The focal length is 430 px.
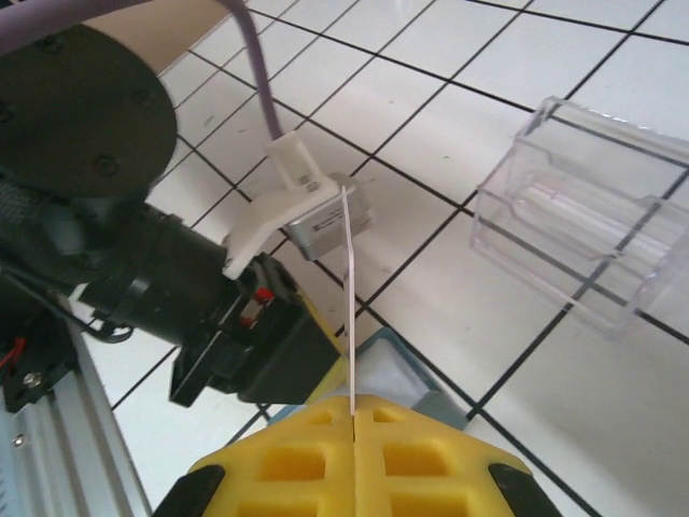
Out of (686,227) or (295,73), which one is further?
(295,73)

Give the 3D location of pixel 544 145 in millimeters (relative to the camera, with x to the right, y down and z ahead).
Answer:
(146, -86, 309)

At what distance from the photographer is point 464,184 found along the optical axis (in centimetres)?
32.0

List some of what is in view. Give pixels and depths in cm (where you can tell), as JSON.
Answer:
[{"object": "clear box", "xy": [587, 231]}, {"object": "thin credit card", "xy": [350, 292]}, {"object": "card holder", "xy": [401, 372], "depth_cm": 26.3}]

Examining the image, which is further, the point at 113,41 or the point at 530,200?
the point at 530,200

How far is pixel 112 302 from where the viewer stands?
180 millimetres

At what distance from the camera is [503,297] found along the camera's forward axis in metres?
0.267

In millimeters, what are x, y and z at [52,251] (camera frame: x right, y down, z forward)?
(-104, -4, 150)

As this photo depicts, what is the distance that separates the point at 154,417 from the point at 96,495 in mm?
63

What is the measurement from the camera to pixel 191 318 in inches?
7.41

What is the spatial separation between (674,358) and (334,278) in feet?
0.688

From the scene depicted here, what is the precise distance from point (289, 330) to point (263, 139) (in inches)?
11.11

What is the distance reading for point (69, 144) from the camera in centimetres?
11.9

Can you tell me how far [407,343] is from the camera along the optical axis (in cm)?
27.6

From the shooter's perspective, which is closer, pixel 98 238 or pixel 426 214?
pixel 98 238

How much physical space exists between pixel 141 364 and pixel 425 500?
34.7 centimetres

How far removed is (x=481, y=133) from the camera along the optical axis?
0.337 metres

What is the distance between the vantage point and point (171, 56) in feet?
2.034
